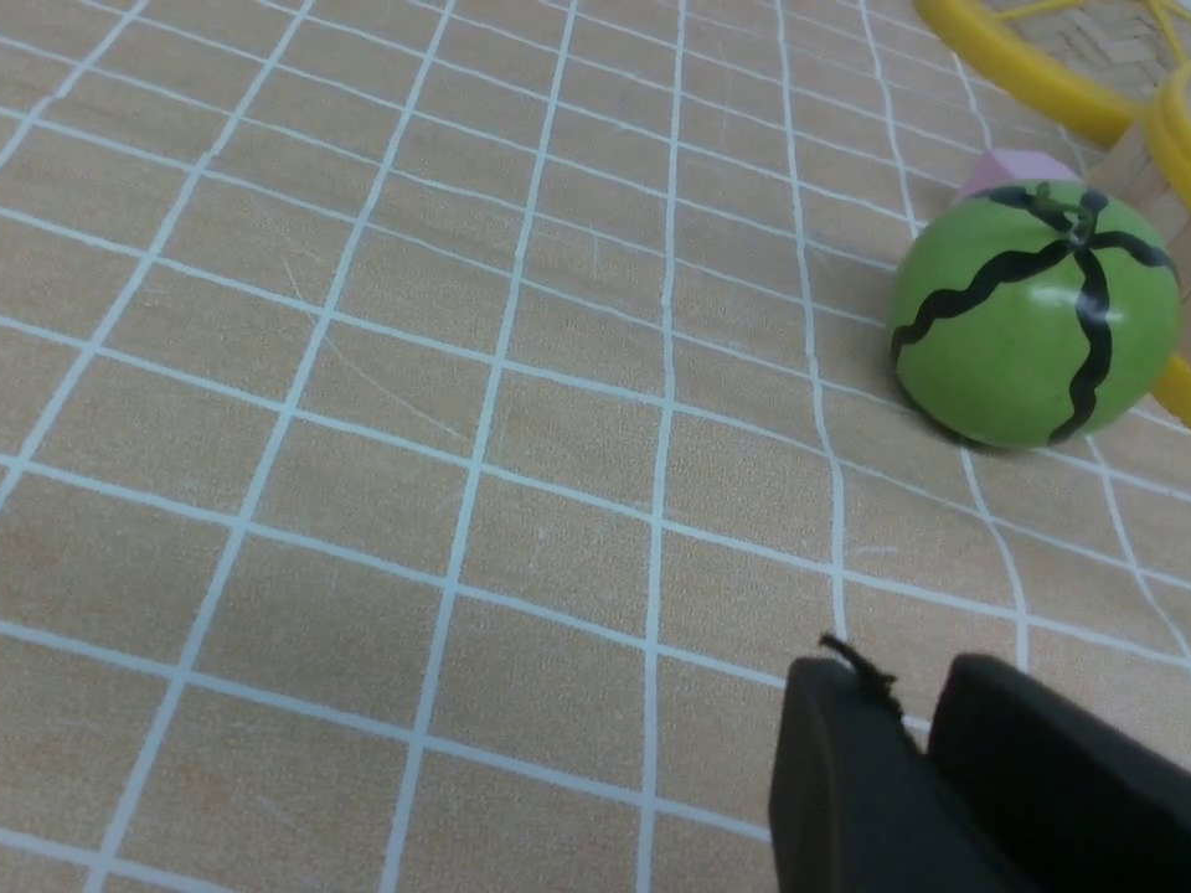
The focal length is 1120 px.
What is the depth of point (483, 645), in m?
0.238
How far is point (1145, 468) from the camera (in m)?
0.357
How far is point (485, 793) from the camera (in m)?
0.215
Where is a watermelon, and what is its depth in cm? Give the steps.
Pixel: (1035, 308)
Edge pixels: (1034, 181), (1034, 447)
Size in the image = 447 - 181 = 266 px
Physical size ≈ 7.3 cm
Distance = focal length * physical size / size in the image = 1120 * 7.3 / 266 = 30.7 cm
